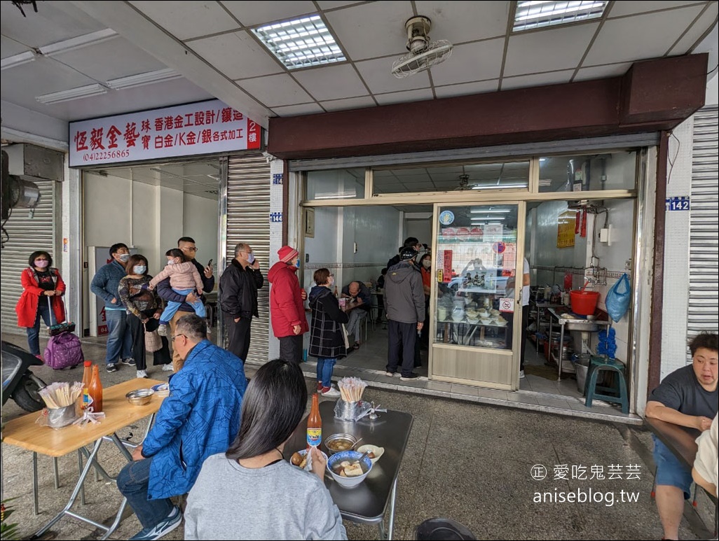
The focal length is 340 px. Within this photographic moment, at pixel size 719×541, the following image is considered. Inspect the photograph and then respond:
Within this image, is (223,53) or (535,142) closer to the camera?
(223,53)

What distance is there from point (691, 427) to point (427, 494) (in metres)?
1.52

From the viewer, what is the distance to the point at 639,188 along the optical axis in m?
3.21

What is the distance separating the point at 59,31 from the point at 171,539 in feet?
14.1

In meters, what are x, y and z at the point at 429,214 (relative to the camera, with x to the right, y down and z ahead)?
(2.22, -1.78, 10.70)

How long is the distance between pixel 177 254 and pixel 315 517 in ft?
12.2

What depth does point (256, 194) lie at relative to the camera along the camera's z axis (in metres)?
4.71

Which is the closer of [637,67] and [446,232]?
[637,67]

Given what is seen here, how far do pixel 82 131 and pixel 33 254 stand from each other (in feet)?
13.5

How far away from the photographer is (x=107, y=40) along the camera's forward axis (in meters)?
3.23

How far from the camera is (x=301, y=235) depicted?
15.3 feet

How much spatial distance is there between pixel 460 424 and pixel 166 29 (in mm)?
4068

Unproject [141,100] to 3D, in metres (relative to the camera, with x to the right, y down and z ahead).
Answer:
(-2.97, -2.32, 4.58)

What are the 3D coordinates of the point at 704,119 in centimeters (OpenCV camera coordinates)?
(117, -51, 114)

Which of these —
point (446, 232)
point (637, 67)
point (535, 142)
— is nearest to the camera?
point (637, 67)

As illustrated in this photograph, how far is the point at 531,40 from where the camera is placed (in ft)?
8.26

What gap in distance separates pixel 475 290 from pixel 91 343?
6.06 m

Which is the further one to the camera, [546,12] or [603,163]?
[603,163]

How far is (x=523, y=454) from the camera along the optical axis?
2.70 metres

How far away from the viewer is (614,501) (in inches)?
86.4

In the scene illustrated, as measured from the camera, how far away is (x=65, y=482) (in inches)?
92.6

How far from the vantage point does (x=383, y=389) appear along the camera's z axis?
13.2 feet

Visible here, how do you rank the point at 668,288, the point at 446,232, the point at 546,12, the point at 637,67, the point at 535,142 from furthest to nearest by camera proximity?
the point at 446,232 → the point at 535,142 → the point at 637,67 → the point at 546,12 → the point at 668,288
